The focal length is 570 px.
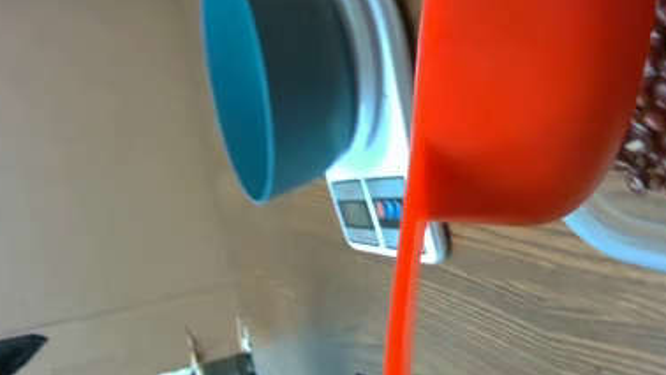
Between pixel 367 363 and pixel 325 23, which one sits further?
pixel 367 363

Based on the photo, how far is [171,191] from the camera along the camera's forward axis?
117.4 centimetres

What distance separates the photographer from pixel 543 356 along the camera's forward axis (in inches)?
11.83

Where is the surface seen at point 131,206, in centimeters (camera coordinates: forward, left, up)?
(114.5, 38.0, -3.8)

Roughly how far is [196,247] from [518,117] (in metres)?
1.160

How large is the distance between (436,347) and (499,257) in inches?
4.97

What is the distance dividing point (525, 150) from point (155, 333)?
3.903 ft

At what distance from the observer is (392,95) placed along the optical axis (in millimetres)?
365

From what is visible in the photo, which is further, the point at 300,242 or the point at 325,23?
the point at 300,242

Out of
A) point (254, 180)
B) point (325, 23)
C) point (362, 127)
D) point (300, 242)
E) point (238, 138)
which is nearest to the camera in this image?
point (325, 23)

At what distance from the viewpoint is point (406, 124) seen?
362 millimetres

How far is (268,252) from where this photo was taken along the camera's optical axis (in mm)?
883

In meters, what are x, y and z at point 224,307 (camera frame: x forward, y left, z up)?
(1.226, 0.223, -0.252)

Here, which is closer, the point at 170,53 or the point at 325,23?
the point at 325,23

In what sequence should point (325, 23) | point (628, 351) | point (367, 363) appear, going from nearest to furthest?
point (628, 351) → point (325, 23) → point (367, 363)

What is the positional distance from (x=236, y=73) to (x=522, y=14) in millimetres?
410

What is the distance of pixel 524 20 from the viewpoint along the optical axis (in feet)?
0.276

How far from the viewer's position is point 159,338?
1.180m

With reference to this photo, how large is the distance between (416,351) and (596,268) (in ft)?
0.746

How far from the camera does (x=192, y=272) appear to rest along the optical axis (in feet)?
3.929

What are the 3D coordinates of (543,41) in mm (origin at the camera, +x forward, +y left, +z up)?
(84, -32, 22)

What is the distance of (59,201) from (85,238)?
0.080m

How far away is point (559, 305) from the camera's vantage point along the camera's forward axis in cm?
28.1
